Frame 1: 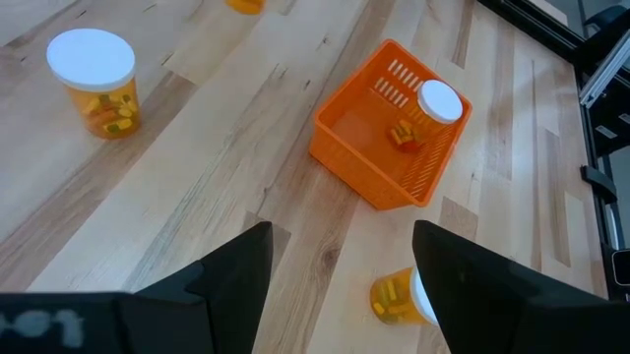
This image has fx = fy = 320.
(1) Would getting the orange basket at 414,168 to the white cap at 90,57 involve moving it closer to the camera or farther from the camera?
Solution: Closer
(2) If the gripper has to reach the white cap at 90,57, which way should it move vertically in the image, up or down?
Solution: Up
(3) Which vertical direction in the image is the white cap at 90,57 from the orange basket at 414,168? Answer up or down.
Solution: Up
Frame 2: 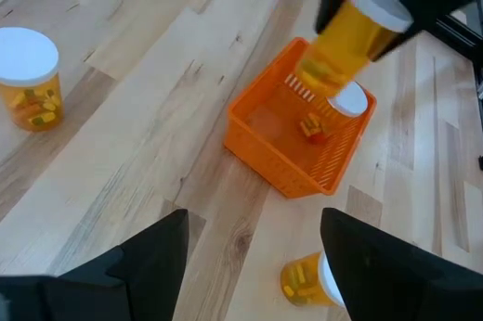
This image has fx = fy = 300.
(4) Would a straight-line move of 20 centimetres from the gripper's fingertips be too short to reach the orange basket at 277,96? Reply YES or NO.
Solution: YES
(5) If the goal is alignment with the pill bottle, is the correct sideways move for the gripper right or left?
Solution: Left
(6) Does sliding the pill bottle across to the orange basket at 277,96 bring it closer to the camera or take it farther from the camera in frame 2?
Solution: Farther
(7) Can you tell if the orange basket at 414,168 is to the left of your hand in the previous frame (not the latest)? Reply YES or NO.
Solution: NO
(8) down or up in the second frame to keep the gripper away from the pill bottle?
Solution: Down
